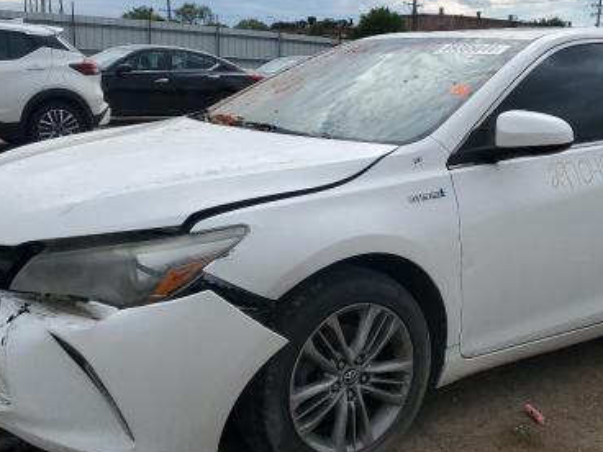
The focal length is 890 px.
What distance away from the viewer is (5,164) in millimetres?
3466

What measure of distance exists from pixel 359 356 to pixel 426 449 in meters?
0.57

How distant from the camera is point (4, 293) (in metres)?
2.82

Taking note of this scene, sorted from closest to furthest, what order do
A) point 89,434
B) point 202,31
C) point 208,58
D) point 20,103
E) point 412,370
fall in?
1. point 89,434
2. point 412,370
3. point 20,103
4. point 208,58
5. point 202,31

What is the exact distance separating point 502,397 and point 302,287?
1449 millimetres

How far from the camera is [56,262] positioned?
271 centimetres

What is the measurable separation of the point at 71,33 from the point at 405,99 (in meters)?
28.7

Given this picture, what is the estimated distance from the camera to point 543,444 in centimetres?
344

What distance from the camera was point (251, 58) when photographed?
34.8m

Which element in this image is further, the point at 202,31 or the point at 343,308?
the point at 202,31

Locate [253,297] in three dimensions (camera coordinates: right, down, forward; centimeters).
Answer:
(-15, 22, 275)

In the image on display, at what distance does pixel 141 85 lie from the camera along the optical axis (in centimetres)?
1503

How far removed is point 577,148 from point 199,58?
1276cm

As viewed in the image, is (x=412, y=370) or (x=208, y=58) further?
(x=208, y=58)

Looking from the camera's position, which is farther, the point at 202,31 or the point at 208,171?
the point at 202,31

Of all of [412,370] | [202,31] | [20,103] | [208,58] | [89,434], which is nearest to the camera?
[89,434]

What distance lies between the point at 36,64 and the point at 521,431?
9010mm

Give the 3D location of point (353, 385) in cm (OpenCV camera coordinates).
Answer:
(18, 56, 311)

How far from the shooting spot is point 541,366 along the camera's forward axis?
14.0ft

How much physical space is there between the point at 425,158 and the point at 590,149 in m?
0.94

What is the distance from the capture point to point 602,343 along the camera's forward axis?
4617 mm

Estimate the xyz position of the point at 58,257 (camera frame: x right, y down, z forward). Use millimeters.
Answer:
(-726, 96, 2714)

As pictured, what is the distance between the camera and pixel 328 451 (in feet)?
10.1
